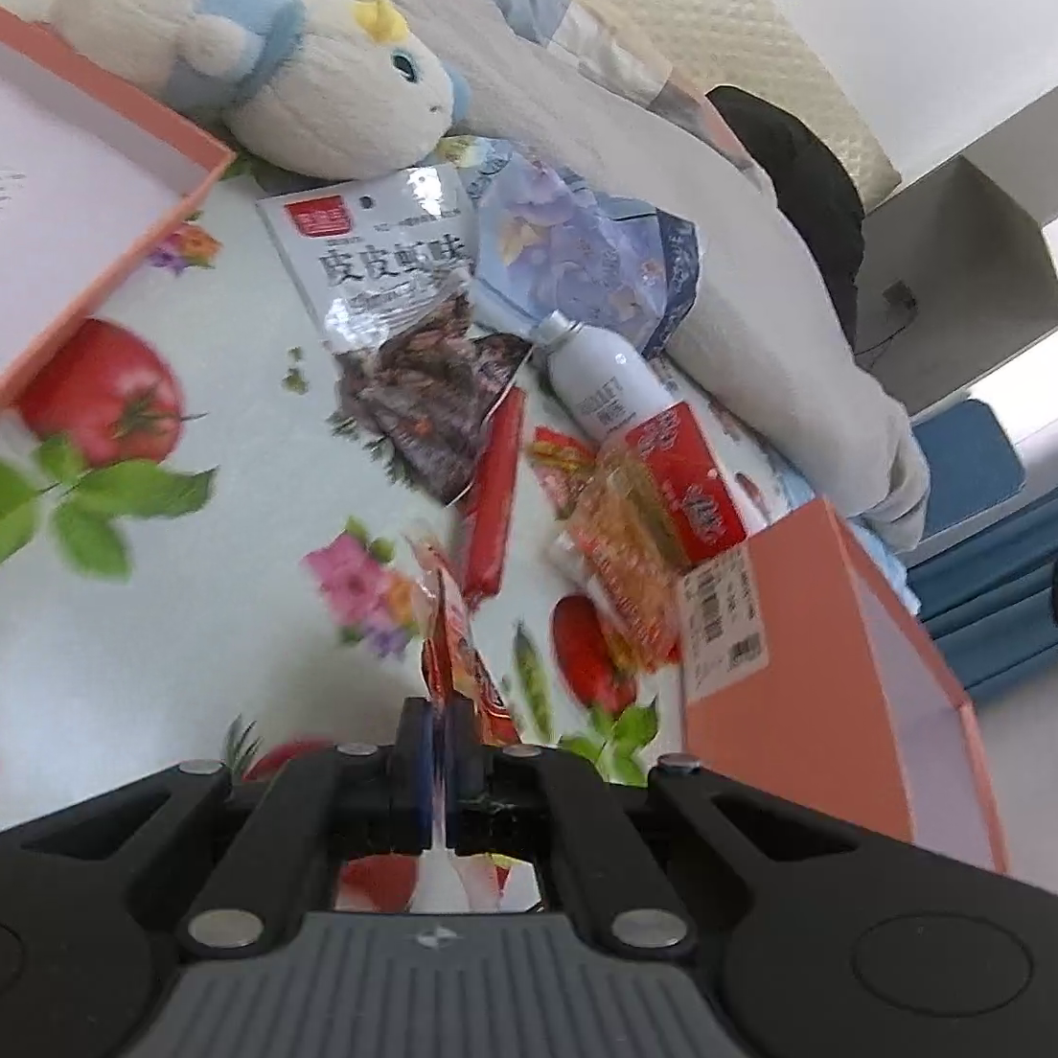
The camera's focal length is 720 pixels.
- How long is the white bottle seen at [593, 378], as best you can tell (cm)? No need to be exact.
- I make the white bottle seen at [593, 378] about 9 cm.
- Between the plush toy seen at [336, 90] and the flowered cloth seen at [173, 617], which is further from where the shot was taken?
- The plush toy is the more distant one.
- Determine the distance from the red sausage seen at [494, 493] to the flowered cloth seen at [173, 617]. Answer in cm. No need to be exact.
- I get 17 cm.
